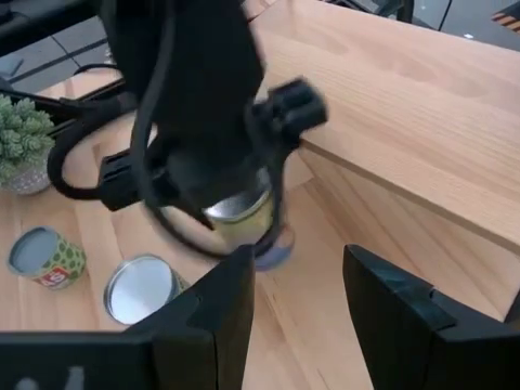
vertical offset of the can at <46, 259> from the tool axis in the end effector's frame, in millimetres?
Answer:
160 millimetres down
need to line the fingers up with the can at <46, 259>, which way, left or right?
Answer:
Left
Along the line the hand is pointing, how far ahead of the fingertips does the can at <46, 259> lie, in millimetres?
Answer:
About 264 millimetres
